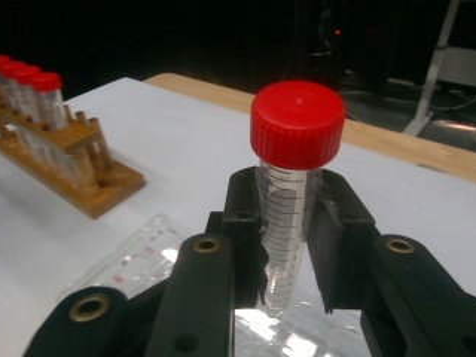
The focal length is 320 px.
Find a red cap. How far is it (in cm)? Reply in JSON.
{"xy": [298, 110], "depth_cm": 5.9}
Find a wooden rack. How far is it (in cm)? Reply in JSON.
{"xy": [104, 182], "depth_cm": 34.3}
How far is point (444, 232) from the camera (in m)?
0.287
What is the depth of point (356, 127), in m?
0.478
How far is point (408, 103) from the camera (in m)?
1.843
